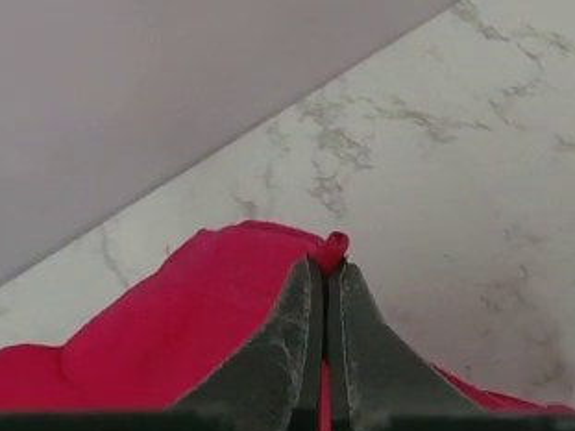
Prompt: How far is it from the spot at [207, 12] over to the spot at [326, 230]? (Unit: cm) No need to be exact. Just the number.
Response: 20

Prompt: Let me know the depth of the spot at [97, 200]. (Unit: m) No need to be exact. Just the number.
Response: 0.74

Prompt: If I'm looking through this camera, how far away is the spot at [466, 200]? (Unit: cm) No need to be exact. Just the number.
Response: 55

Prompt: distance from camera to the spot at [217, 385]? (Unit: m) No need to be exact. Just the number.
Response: 0.09

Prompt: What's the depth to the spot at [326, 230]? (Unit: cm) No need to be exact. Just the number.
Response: 61

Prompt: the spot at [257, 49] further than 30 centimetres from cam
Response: Yes.

